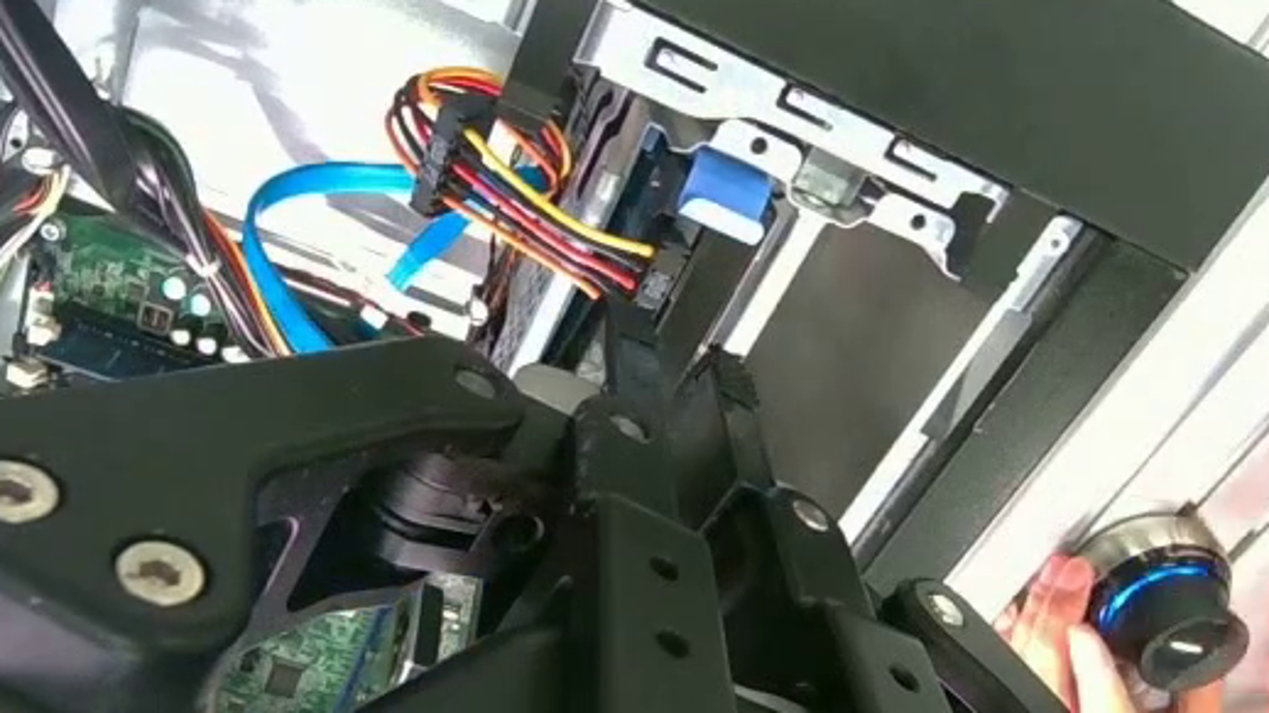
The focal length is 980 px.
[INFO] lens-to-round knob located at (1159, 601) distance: 41 centimeters
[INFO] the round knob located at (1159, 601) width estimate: 6 centimeters
